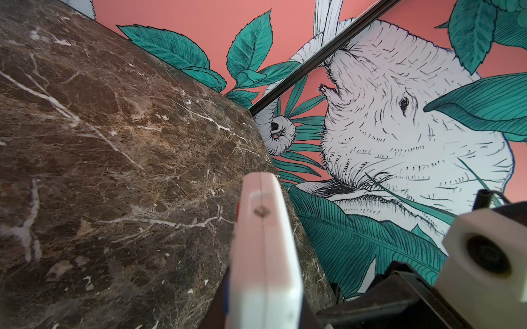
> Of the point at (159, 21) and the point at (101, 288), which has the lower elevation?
The point at (101, 288) is lower.
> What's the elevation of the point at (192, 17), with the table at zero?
Its height is 11 cm.
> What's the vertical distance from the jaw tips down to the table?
The tips are 18 cm up.
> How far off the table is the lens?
It's 24 cm up.
